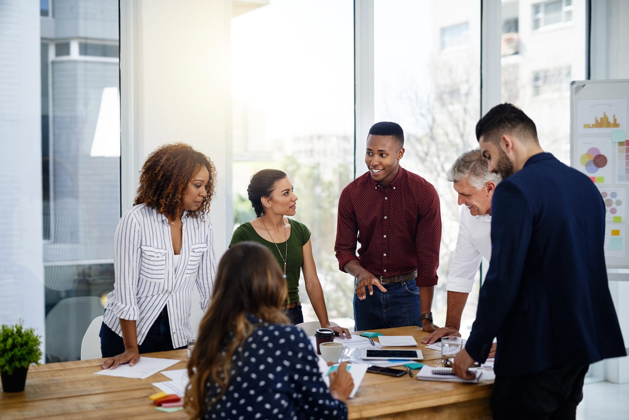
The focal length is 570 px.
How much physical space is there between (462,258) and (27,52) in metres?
2.70

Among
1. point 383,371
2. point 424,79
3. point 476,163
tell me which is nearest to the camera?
point 383,371

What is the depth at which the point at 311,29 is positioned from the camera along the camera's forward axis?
13.3 feet

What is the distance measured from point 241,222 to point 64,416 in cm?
227

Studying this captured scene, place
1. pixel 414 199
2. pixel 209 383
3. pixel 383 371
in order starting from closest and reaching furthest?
pixel 209 383 < pixel 383 371 < pixel 414 199

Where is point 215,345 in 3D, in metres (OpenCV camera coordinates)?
(-0.26, 0.35, 1.47)

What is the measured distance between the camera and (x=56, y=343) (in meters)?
3.44

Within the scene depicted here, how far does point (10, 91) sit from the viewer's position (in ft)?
10.7

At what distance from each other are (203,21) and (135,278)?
188cm

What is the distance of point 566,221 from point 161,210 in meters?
1.58

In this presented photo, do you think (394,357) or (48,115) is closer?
(394,357)

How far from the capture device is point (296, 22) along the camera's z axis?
4027 millimetres

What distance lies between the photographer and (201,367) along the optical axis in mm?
1482

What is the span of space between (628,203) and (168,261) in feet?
10.7

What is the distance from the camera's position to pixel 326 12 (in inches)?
161

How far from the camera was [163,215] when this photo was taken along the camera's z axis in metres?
2.42

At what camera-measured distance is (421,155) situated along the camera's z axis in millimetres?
4438

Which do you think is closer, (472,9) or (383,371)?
(383,371)

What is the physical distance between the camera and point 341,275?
4262 millimetres

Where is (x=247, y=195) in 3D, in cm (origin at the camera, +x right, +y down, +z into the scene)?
(-46, -10, 384)

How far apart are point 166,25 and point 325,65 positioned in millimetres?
1195

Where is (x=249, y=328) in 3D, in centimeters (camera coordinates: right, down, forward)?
(-17, 31, 147)
